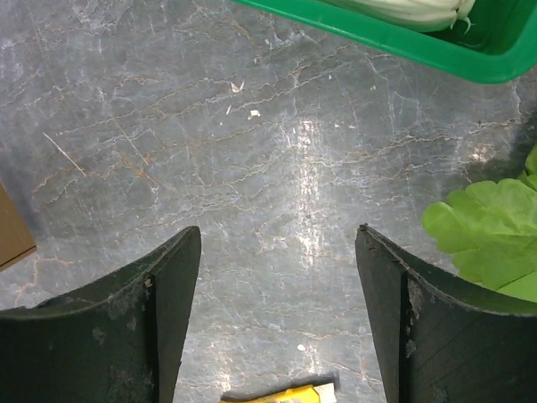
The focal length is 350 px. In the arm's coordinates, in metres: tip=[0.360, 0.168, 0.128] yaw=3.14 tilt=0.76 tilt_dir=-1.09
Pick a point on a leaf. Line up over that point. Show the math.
Leaf: at (504, 232)
Where the gripper would land: (342, 185)
Offset right in the image: about 0.098 m
Offset up in the image: about -0.013 m
Image right, in the arm's axes = (cos(yaw), sin(yaw)) = (cos(3.14), sin(3.14)) = (-1.000, 0.002)
Image up, in the arm's axes = (-sin(yaw), cos(yaw)) = (-0.002, -1.000)
Move = offset right * image right + offset up * image up = 0.098 * (-1.000, 0.002) + (-0.013) * (-0.002, -1.000) = (-0.098, 0.013) m
New position = tip + move = (0.360, 0.168) + (-0.098, 0.013) = (0.262, 0.181) m
Distance to move = sqrt((-0.098)^2 + 0.013^2) = 0.099 m
Lined up already (within 0.02 m)? 0.099 >= 0.02, so no
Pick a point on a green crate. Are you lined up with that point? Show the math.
Green crate: at (516, 16)
Where the gripper would land: (342, 185)
Offset right in the image: about 0.088 m
Offset up in the image: about 0.093 m
Image right, in the arm's axes = (cos(yaw), sin(yaw)) = (cos(3.14), sin(3.14)) = (-1.000, 0.002)
Image up, in the arm's axes = (-sin(yaw), cos(yaw)) = (-0.002, -1.000)
Move = offset right * image right + offset up * image up = 0.088 * (-1.000, 0.002) + 0.093 * (-0.002, -1.000) = (-0.088, -0.093) m
New position = tip + move = (0.360, 0.168) + (-0.088, -0.093) = (0.272, 0.075) m
Distance to move = sqrt((-0.088)^2 + (-0.093)^2) = 0.128 m
Lined up (within 0.02 m)? 0.128 >= 0.02, so no
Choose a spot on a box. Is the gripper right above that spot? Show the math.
Box: at (15, 239)
Where the gripper would land: (342, 185)
Offset right in the image: about -0.354 m
Offset up in the image: about -0.081 m
Image right, in the arm's axes = (cos(yaw), sin(yaw)) = (cos(3.14), sin(3.14)) = (-1.000, 0.002)
Image up, in the arm's axes = (-sin(yaw), cos(yaw)) = (-0.002, -1.000)
Move = offset right * image right + offset up * image up = -0.354 * (-1.000, 0.002) + (-0.081) * (-0.002, -1.000) = (0.354, 0.080) m
New position = tip + move = (0.360, 0.168) + (0.354, 0.080) = (0.714, 0.248) m
Distance to move = sqrt(0.354^2 + 0.080^2) = 0.363 m
Lined up (within 0.02 m)? 0.363 >= 0.02, so no
